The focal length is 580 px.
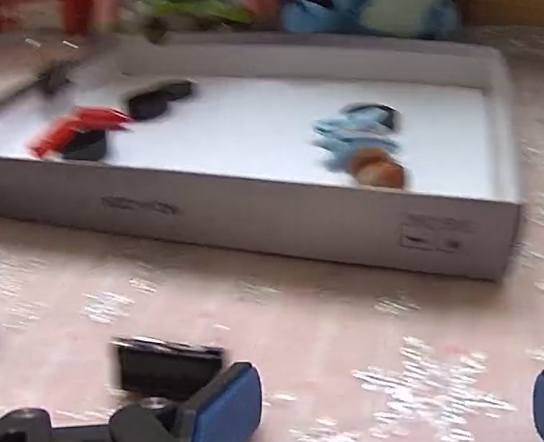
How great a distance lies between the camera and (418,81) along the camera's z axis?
15.93 inches

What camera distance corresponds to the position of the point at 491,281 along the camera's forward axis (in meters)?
0.218

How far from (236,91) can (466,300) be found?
253mm

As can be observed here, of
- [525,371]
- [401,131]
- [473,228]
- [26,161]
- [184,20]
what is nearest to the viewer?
[525,371]

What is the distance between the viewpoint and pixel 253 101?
38.9 centimetres

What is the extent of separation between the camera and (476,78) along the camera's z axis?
391mm

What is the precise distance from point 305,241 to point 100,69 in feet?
0.948

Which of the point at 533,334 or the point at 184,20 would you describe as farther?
the point at 184,20

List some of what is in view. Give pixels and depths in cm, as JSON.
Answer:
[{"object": "clip", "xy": [169, 364], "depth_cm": 17.0}]

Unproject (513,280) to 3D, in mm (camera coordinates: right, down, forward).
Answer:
(94, 24, 217)

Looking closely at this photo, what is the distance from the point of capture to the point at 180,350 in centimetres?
17.1

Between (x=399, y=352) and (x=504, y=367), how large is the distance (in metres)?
0.036

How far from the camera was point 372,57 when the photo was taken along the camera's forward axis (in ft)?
1.338

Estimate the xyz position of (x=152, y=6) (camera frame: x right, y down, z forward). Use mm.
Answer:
(-108, -179, 474)

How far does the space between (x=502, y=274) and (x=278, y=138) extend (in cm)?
16.6

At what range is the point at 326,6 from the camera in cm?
45.6

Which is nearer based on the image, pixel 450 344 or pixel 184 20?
pixel 450 344

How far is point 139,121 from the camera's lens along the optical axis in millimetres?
371
